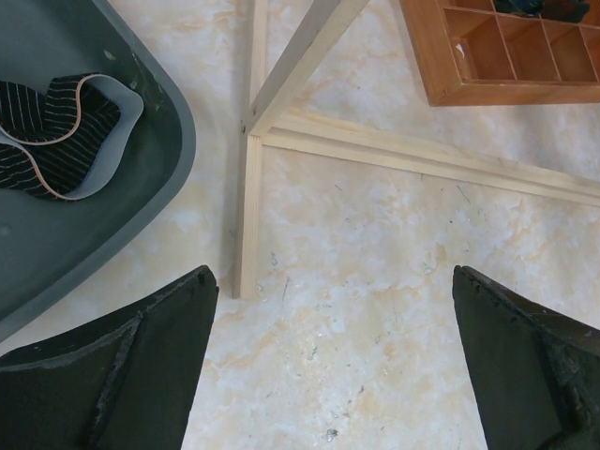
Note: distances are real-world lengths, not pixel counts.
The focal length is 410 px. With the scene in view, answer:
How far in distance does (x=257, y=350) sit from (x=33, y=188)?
18.2 centimetres

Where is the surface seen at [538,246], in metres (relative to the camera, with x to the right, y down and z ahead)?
(0.281, 0.025, 0.453)

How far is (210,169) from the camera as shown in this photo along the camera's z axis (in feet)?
1.07

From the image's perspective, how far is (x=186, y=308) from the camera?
12.1cm

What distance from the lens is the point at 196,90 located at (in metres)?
0.34

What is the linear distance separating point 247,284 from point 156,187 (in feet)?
0.31

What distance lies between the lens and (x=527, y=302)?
0.10 m

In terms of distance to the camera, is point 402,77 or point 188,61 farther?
point 402,77

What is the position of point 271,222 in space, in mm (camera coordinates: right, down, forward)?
(-23, -2, 337)

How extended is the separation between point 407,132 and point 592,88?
0.962 ft

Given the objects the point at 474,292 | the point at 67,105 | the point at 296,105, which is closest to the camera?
the point at 474,292

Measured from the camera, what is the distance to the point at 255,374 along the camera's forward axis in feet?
1.00

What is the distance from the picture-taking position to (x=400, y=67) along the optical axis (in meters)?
0.43

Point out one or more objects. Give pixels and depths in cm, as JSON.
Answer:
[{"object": "striped underwear", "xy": [23, 132], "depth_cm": 26.0}, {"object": "dark green tray", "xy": [178, 141], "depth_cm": 26.5}]

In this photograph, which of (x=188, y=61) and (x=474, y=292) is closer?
(x=474, y=292)

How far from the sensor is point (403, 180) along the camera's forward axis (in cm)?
39.7

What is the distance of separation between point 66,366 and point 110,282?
234mm

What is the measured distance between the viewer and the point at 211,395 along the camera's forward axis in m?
0.29
